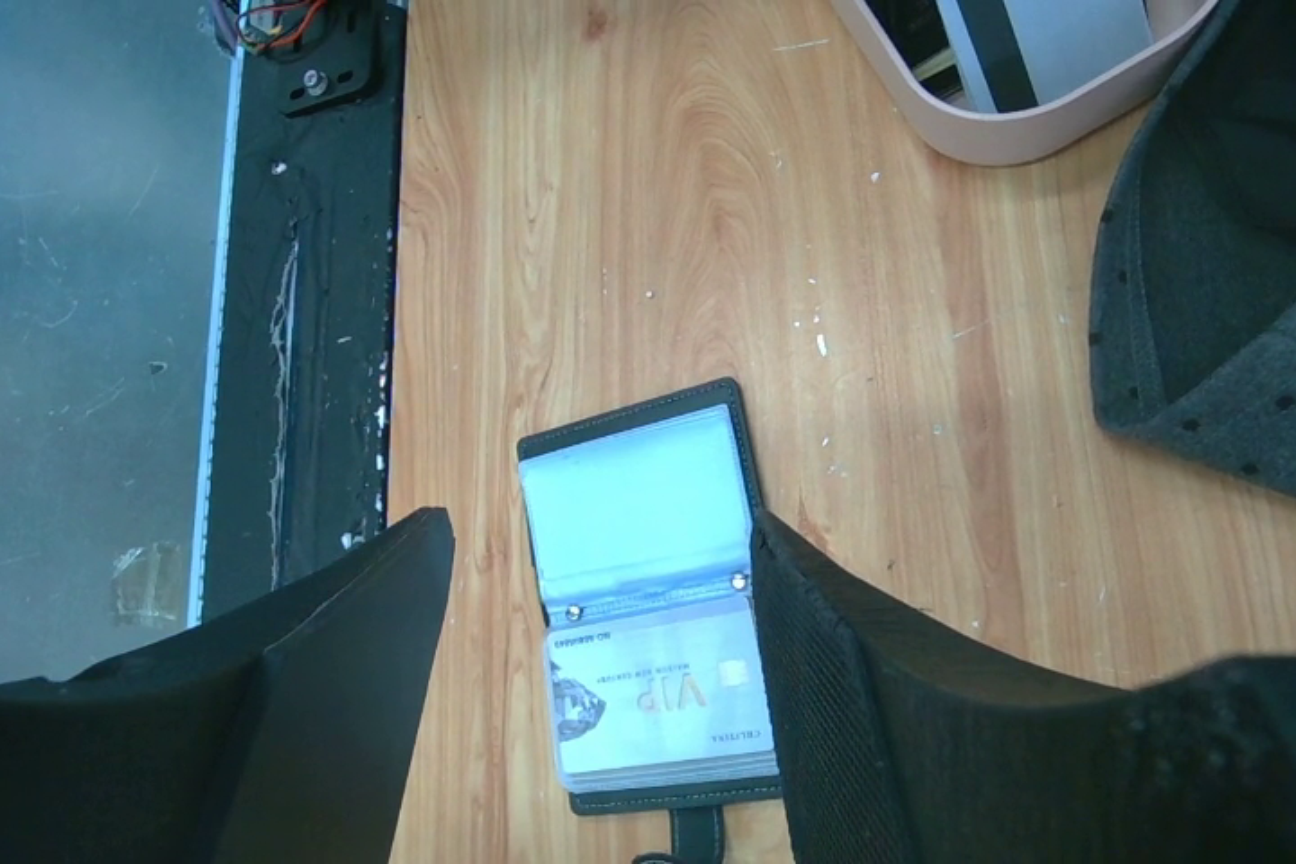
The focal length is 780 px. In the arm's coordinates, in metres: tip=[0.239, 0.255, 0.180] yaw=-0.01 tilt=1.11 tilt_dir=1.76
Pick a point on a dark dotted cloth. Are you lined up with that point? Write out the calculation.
Dark dotted cloth: pixel (1242, 279)
Where the gripper would land, going straight down: (766, 557)
Error right in the image ≈ 0.160 m
Error up in the image ≈ 0.085 m
Image right, in the arm's axes = (cos(yaw), sin(yaw)) = (cos(-0.01), sin(-0.01)) = (1.000, -0.010)
Image up, in the arm's axes = (-sin(yaw), cos(yaw)) = (0.010, 1.000)
Move = error right × image right + error up × image up = 0.160 × (1.000, -0.010) + 0.085 × (0.010, 1.000) = (0.161, 0.083) m
New position = tip + move = (0.239, 0.255) + (0.161, 0.083) = (0.400, 0.338) m
Distance to move = √(0.161² + 0.083²) = 0.181 m
Lined up (within 0.02 m)? 0.181 ≥ 0.02, so no
